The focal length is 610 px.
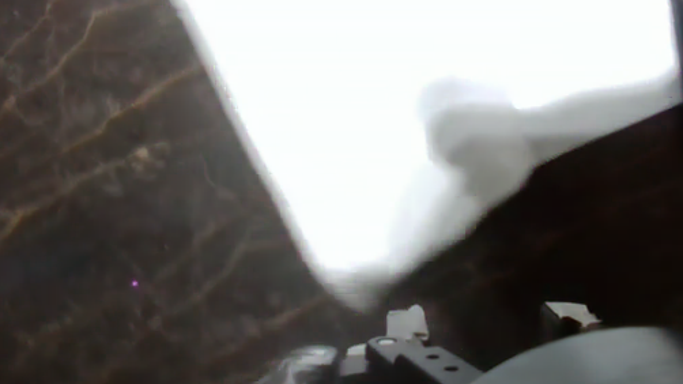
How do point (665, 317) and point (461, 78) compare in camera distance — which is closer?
point (461, 78)

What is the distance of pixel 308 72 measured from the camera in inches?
12.65

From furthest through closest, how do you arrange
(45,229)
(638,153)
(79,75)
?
(45,229) > (79,75) > (638,153)

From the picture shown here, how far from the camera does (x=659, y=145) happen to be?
0.31 m

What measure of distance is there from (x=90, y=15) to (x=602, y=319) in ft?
1.05

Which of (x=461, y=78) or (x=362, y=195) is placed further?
(x=362, y=195)

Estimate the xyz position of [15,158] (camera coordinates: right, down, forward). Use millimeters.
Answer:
(-179, -18, 351)

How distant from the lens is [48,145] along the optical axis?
13.65 inches

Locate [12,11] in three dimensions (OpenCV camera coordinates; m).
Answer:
(-0.170, -0.093, 0.329)

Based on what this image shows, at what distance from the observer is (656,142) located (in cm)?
31.2

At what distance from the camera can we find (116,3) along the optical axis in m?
0.32

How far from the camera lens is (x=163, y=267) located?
36.0 cm

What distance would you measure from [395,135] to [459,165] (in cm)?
3.8

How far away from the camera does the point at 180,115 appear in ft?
1.10

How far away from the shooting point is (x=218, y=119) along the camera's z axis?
33.3 centimetres

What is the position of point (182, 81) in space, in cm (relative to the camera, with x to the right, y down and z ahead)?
(-8.3, -5.9, 33.0)

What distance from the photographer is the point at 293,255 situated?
1.149 ft

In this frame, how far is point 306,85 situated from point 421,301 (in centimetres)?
13.7

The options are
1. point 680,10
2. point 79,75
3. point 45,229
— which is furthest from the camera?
point 45,229

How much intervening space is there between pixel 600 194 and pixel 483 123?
0.07 m

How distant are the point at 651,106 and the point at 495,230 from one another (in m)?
0.10

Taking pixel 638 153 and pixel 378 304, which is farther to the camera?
pixel 378 304

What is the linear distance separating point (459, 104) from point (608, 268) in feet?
0.41
